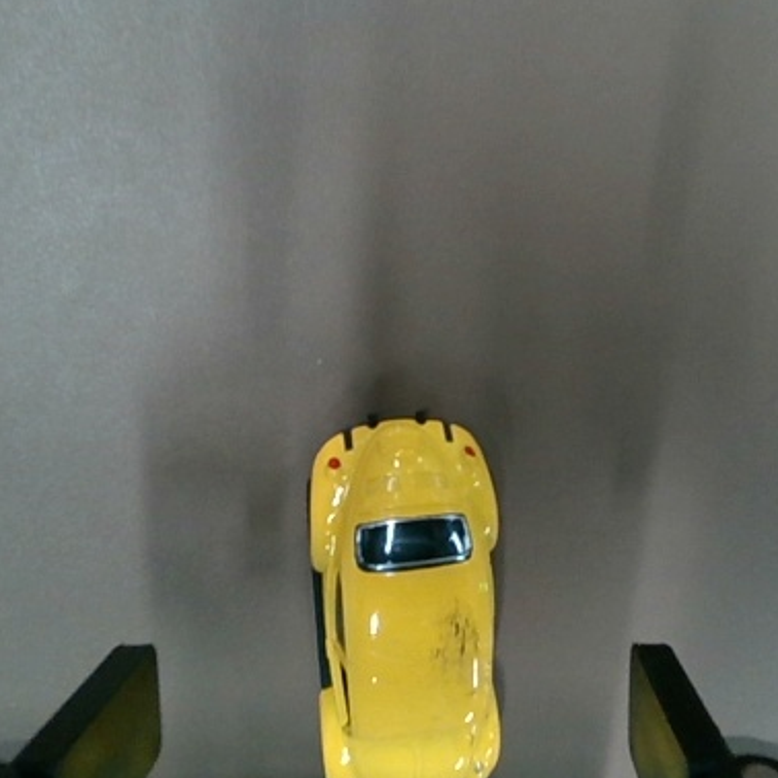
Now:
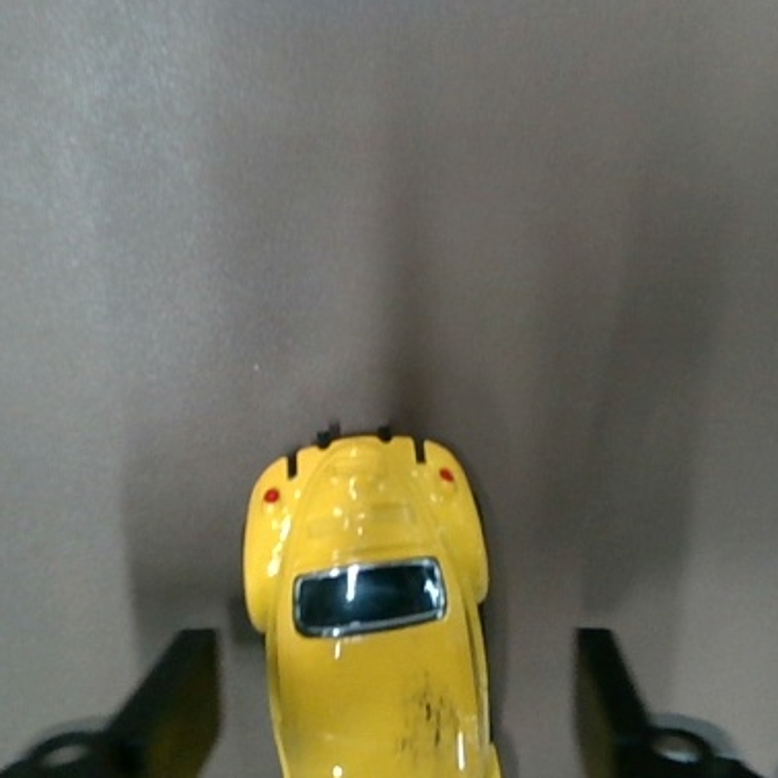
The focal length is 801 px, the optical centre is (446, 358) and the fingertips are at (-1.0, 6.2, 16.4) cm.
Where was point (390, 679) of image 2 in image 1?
[429, 604]
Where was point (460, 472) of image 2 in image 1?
[478, 449]
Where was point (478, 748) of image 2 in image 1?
[490, 657]
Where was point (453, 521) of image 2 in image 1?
[475, 487]
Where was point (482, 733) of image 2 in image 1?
[492, 645]
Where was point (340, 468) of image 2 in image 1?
[387, 443]
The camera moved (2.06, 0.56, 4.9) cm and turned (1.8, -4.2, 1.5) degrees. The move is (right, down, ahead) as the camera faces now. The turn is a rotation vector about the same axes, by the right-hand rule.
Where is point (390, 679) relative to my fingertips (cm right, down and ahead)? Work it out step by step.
Same point in image 1: (429, 604)
Lens distortion: small
Without the rotation = (429, 604) rotated by (-1.8, 4.2, -1.5) degrees = (495, 632)
Disparity in x = 495 - 390 = 105 px
Pixels from centre = 495 - 446 = 49 px
Depth = (focal length × move right - pixels from centre × move ahead) / disparity = (801 × 2.06 - 49 × 4.9) / 105 = (1650.06 - 240.1) / 105 = 1409.96 / 105 = 13.4 cm
Right of the camera = (x - centre x) × depth / focal length = (390 - 446) × 13.4 / 801 = -0.9 cm
Down from the camera = (y - centre y) × depth / focal length = (679 - 358) × 13.4 / 801 = 5.4 cm
From the fingertips = (right, down, depth) - fingertips = (-0.9, 5.4, 13.4) - (-1.0, 6.2, 16.4) = (0.1, -0.8, -3.0) cm
Would the fingertips close on that exact spot? maybe
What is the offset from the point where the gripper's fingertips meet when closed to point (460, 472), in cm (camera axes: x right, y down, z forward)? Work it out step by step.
Same point in image 1: (478, 449)
Lens distortion: small
Without the rotation = (478, 449) rotated by (-1.8, 4.2, -1.5) degrees = (540, 474)
Disparity in x = 540 - 460 = 80 px
Pixels from centre = 540 - 446 = 94 px
Depth = (focal length × move right - pixels from centre × move ahead) / disparity = (801 × 2.06 - 94 × 4.9) / 80 = (1650.06 - 460.6) / 80 = 1189.46 / 80 = 14.9 cm
Right of the camera = (x - centre x) × depth / focal length = (460 - 446) × 14.9 / 801 = 0.3 cm
Down from the camera = (y - centre y) × depth / focal length = (472 - 358) × 14.9 / 801 = 2.1 cm
From the fingertips = (right, down, depth) - fingertips = (0.3, 2.1, 14.9) - (-1.0, 6.2, 16.4) = (1.3, -4.1, -1.5) cm
Would the fingertips close on that exact spot? no
